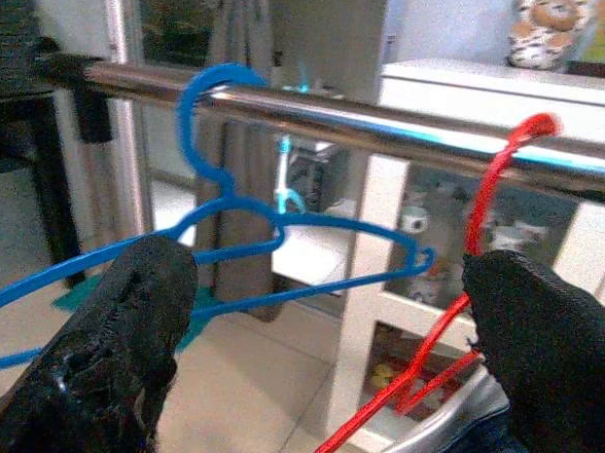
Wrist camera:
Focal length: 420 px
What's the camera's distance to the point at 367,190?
Roughly 72.1 cm.
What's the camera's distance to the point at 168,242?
Roughly 9.3 cm.
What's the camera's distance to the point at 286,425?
Roughly 105.2 cm.
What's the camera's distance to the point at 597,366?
Roughly 6.4 cm.
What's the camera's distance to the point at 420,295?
Roughly 80.0 cm.
